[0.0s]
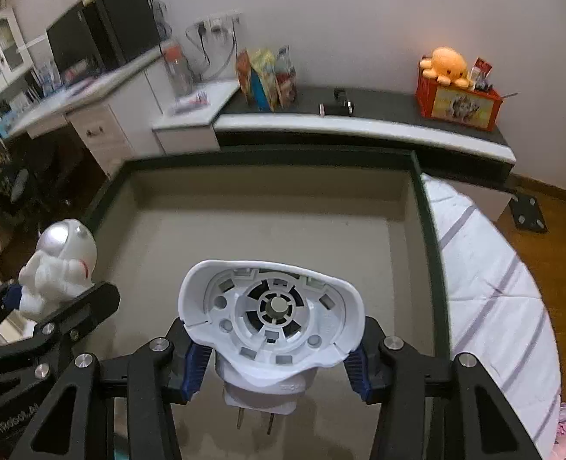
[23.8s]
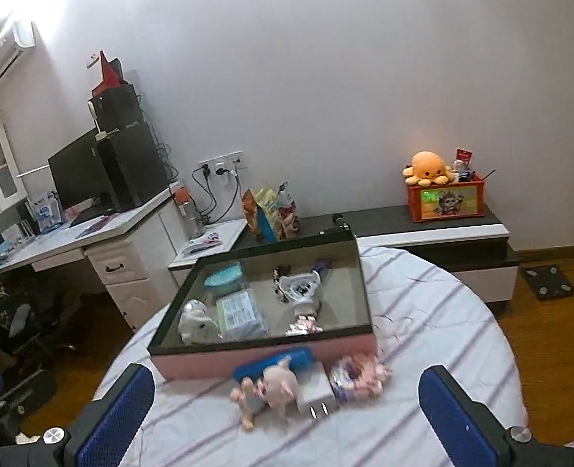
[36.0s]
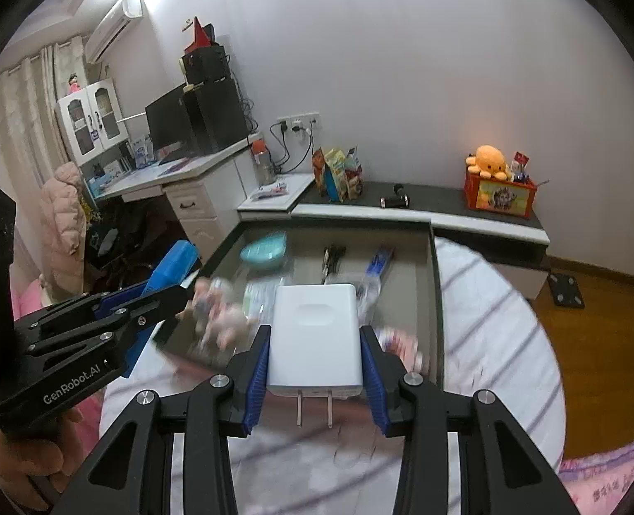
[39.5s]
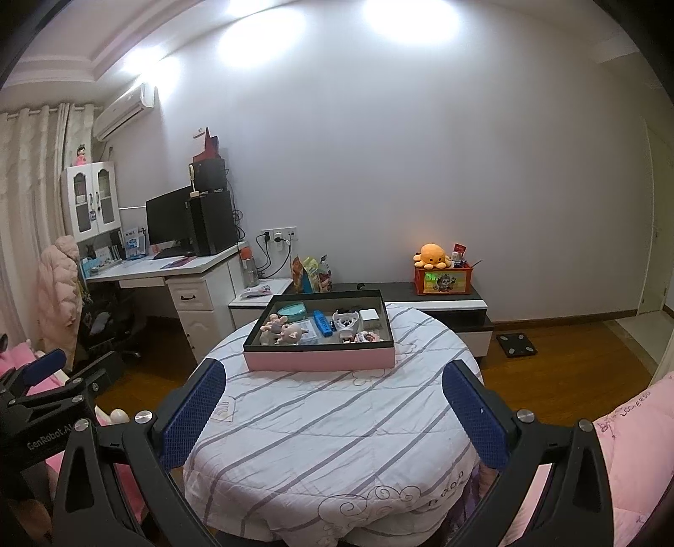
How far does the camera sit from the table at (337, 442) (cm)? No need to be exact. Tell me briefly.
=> That's 31 cm.
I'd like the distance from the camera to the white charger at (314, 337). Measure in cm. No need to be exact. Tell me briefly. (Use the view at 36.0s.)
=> The white charger at (314, 337) sits about 10 cm away.
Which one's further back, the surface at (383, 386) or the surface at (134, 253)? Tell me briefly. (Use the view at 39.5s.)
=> The surface at (134, 253), by depth.
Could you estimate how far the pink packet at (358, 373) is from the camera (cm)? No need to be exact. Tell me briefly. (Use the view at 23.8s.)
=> Estimated at 30 cm.
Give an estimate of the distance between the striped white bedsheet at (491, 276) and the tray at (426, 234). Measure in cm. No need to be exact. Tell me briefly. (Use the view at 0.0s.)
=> I'd say 9 cm.
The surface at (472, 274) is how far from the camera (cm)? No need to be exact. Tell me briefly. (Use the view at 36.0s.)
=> About 29 cm from the camera.
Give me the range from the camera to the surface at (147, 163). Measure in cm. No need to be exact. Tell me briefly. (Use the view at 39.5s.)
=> Around 159 cm.
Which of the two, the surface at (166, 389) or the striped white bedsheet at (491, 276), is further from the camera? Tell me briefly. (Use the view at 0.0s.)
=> My answer is the striped white bedsheet at (491, 276).
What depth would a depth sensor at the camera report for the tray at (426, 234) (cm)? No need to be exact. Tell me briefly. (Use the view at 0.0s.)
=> 16 cm.
